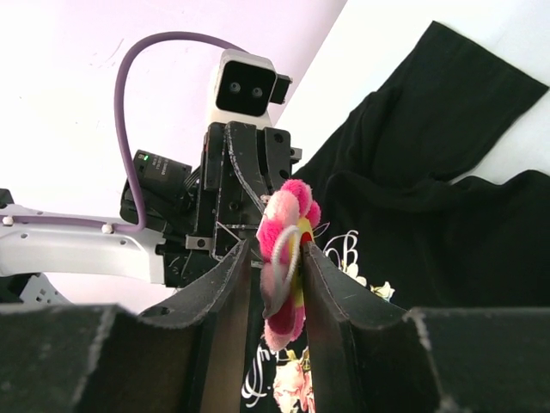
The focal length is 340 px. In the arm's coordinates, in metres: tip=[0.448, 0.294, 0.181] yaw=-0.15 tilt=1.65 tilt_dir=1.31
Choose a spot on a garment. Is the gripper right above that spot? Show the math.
Garment: pixel (467, 243)
Going straight down, the gripper lands at: (475, 341)
Gap right in the image ≈ 0.025 m, after correcting for the viewing angle (in raw pixels, the point is left of the landing spot)
Gap up in the image ≈ 0.063 m
Image right, in the arm's axes = (cos(yaw), sin(yaw)) = (cos(-0.15), sin(-0.15)) = (0.989, -0.149)
Image up, in the arm's axes = (-sin(yaw), cos(yaw)) = (0.149, 0.989)
Move = gap right * image right + gap up * image up = 0.025 * (0.989, -0.149) + 0.063 * (0.149, 0.989) = (0.034, 0.059) m
Target = tip + move = (0.448, 0.294) + (0.034, 0.059) = (0.482, 0.353) m
Distance to move = sqrt(0.034^2 + 0.059^2) = 0.068 m
Lined up (within 0.02 m)? 0.068 >= 0.02, so no
